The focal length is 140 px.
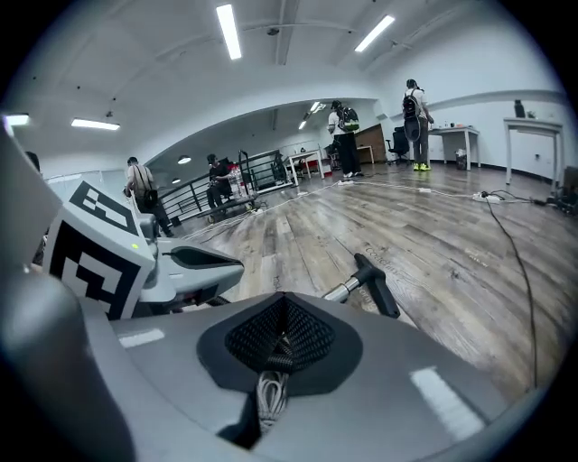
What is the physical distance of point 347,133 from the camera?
2.16 meters

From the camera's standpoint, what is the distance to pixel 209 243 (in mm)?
1141

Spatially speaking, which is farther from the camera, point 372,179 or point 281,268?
point 372,179

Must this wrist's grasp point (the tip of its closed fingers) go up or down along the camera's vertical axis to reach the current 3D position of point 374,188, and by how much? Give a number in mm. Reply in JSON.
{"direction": "up", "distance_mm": 489}

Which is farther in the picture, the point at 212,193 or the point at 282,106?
the point at 282,106

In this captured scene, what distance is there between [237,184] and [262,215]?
2.237 feet

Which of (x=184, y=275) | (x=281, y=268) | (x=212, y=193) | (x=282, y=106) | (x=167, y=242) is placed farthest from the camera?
(x=282, y=106)

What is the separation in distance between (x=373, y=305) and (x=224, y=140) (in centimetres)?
594.3

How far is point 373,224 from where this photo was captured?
0.69 metres

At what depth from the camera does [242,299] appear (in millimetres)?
469

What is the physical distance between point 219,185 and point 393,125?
16.536ft

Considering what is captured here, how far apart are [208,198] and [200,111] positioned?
2469 mm

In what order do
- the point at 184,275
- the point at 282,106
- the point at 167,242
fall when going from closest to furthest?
the point at 184,275 → the point at 167,242 → the point at 282,106

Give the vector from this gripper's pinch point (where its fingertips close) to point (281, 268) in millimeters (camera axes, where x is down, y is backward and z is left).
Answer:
(131, -480, 12)

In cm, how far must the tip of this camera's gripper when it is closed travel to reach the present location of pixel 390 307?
33.8

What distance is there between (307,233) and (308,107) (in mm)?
5991

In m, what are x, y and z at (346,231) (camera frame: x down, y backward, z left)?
(0.026, -0.713, -0.334)

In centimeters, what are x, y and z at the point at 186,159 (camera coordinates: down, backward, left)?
(-252.5, -412.7, 369.4)

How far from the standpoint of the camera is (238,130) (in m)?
4.38

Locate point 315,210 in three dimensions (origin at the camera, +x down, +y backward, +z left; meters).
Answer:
(-0.141, -1.172, -0.263)

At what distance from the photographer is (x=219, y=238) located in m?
1.18

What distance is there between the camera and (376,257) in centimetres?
46.9

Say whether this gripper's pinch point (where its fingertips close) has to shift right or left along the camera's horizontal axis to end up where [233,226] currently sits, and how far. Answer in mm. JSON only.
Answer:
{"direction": "left", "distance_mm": 559}

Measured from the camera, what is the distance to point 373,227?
2.163ft

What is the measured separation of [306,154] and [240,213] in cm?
222.3

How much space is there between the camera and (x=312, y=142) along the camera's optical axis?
5.11m

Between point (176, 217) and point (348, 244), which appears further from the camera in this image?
point (176, 217)
